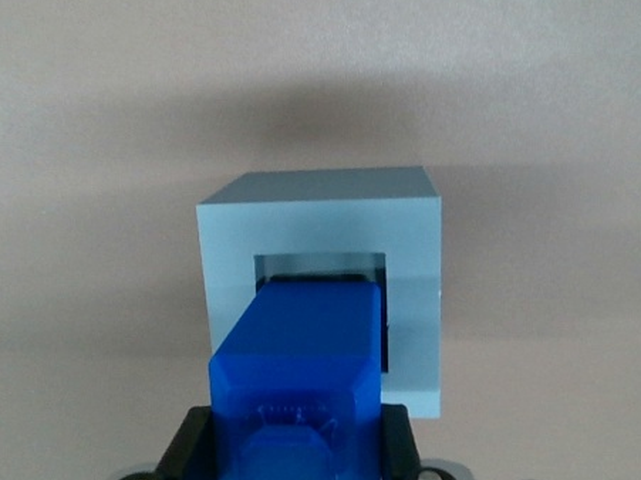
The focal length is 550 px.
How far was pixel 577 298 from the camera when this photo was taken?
0.28 metres

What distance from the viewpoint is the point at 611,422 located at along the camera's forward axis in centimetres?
29.8

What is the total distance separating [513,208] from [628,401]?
0.419ft

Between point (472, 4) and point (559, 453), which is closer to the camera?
point (472, 4)

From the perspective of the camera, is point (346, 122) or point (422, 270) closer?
point (422, 270)

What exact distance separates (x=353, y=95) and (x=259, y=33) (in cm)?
5.4

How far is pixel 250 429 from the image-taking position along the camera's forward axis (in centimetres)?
14.4

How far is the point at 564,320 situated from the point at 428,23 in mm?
168

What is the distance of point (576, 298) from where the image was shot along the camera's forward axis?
28.2 cm

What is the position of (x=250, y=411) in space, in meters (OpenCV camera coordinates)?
(-0.018, 0.045, 0.144)

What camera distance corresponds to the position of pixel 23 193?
298 mm

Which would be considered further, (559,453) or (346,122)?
(559,453)

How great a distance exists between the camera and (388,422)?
0.438ft

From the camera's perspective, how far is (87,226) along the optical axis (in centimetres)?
29.9

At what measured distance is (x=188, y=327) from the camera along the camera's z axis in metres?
0.31

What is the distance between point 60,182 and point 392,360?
0.20 meters

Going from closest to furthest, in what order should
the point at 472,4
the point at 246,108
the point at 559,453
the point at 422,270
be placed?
1. the point at 422,270
2. the point at 472,4
3. the point at 246,108
4. the point at 559,453

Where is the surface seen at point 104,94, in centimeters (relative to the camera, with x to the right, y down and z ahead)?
(-11.0, -7.4, 28.0)

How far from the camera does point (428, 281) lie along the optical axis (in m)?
0.21

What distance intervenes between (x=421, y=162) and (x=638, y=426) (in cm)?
19.1

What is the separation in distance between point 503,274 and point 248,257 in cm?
14.2

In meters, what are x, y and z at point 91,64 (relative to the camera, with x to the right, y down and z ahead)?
(-0.115, -0.089, 0.277)

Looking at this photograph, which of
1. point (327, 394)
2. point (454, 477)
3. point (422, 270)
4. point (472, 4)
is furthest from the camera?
point (472, 4)
